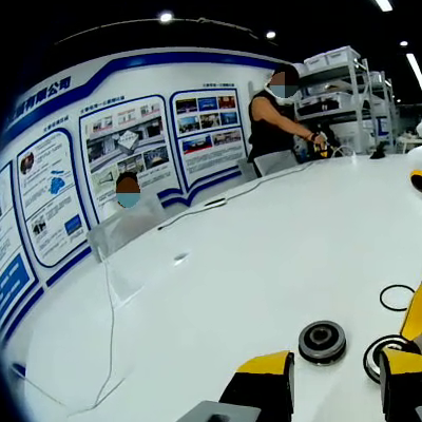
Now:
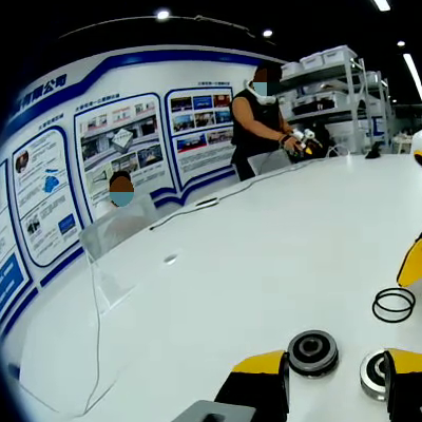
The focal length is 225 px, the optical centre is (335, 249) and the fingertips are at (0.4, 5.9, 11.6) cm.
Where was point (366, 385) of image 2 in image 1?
[373, 372]
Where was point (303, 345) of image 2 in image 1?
[313, 334]
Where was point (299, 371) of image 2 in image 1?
[309, 359]
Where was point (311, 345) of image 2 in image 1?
[321, 334]
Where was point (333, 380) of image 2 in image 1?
[342, 367]
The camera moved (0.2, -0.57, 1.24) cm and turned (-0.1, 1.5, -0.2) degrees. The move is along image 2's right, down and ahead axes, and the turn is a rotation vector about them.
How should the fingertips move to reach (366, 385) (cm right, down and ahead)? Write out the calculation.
Same point in image 1: (373, 372)
Lens distortion: too large to triangulate
Estimated depth ≈ 13.8 cm
Right of the camera ≈ 2.2 cm
Down from the camera ≈ 9.7 cm
From the fingertips = (right, down, depth) − fingertips = (2.2, 9.7, 13.8) − (0.4, 5.9, 11.6) = (1.8, 3.8, 2.2) cm
Between the fingers? no
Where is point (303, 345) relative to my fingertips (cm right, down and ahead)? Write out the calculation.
Same point in image 1: (313, 334)
Lens distortion: too large to triangulate
Estimated depth ≈ 17.4 cm
Right of the camera ≈ -2.7 cm
Down from the camera ≈ 8.0 cm
From the fingertips = (right, down, depth) − fingertips = (-2.7, 8.0, 17.4) − (0.4, 5.9, 11.6) = (-3.1, 2.1, 5.8) cm
Between the fingers? no
